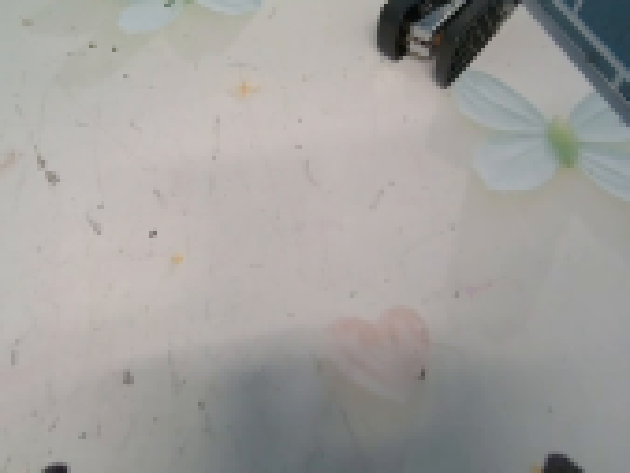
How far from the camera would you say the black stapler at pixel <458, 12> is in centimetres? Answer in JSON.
{"answer_cm": 25.6}
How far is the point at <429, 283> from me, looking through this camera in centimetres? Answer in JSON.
{"answer_cm": 19.1}
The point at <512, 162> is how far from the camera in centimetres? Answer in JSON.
{"answer_cm": 23.0}
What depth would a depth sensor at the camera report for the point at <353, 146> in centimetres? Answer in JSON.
{"answer_cm": 23.1}
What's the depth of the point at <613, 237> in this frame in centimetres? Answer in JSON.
{"answer_cm": 20.7}
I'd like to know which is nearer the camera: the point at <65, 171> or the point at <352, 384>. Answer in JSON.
{"answer": "point at <352, 384>"}
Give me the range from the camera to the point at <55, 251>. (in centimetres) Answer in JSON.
{"answer_cm": 19.2}
